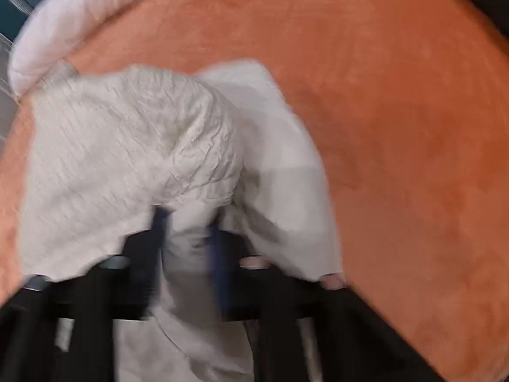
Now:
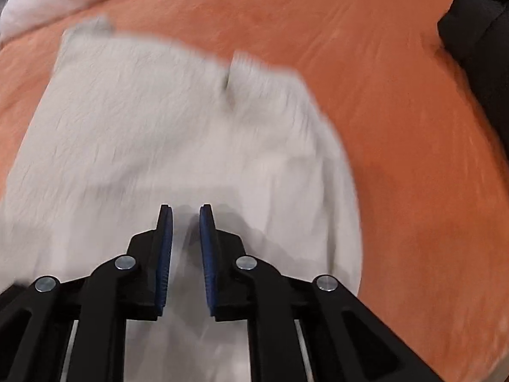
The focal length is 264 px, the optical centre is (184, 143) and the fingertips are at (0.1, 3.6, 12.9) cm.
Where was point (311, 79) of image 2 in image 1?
[298, 48]
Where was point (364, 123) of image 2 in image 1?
[362, 77]
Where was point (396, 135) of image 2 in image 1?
[398, 82]
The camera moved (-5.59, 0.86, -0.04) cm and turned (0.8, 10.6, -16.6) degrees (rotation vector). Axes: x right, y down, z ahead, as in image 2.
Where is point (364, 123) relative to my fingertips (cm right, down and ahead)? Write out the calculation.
In image 1: (362, 77)
Lens distortion: too large to triangulate
Depth ≈ 23.2 cm
Right of the camera ≈ 19.0 cm
Down from the camera ≈ -2.1 cm
From the fingertips = (right, down, depth) − fingertips = (19.0, -2.1, 23.2) − (0.1, 3.6, 12.9) = (18.9, -5.7, 10.3) cm
Between the fingers? no
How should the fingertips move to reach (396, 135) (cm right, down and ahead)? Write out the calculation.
In image 1: (398, 82)
Lens distortion: too large to triangulate
Depth ≈ 20.9 cm
Right of the camera ≈ 22.0 cm
Down from the camera ≈ -0.8 cm
From the fingertips = (right, down, depth) − fingertips = (22.0, -0.8, 20.9) − (0.1, 3.6, 12.9) = (21.9, -4.4, 8.0) cm
Between the fingers? no
